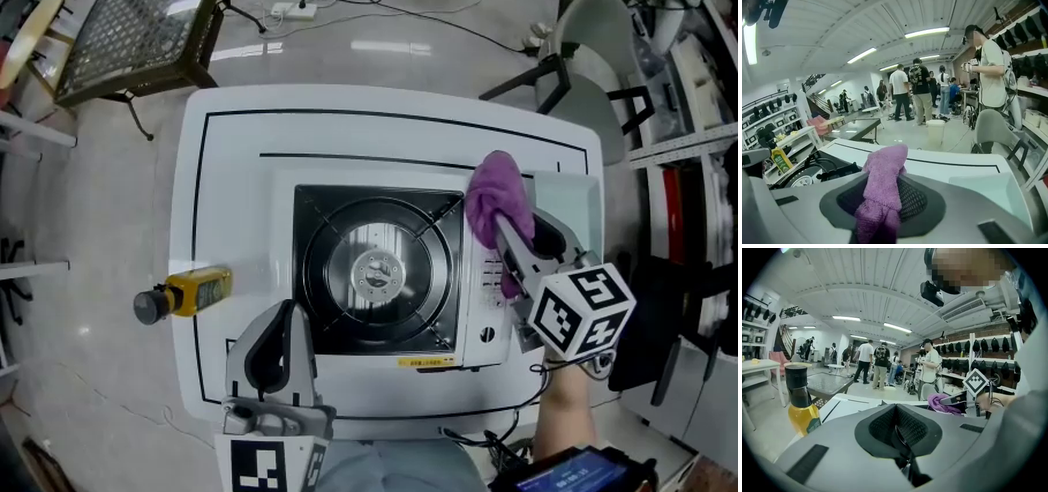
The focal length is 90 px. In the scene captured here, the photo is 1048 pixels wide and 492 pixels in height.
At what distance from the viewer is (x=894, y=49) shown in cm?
342.5

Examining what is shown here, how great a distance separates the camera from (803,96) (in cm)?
328.3

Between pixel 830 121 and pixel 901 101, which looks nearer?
pixel 830 121

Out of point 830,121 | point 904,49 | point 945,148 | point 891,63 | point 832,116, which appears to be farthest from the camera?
point 891,63

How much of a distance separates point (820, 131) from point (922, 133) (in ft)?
10.616

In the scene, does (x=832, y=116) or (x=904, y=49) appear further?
(x=904, y=49)

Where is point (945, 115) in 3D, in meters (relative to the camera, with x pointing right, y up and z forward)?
(1.686, 0.229, 2.840)

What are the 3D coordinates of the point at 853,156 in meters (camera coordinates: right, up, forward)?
(-0.170, -0.142, 0.321)

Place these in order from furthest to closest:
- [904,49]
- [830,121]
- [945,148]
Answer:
[904,49], [830,121], [945,148]

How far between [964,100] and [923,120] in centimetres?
211.4

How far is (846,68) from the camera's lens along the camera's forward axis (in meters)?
3.871

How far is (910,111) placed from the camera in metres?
3.191

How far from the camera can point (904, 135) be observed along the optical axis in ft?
6.669

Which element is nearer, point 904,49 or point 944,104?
point 944,104

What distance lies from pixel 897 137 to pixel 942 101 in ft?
7.009

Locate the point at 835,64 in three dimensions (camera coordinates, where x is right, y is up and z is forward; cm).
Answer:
(-263.3, 274.4, 315.6)

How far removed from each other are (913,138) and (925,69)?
1542 mm

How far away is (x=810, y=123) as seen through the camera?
2.311 meters

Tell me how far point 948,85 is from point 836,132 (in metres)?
3.283

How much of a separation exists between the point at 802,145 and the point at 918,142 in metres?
3.456

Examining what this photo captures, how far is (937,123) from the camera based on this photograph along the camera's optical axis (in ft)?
4.723

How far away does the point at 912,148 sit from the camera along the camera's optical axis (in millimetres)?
1570

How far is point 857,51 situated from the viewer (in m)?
2.861
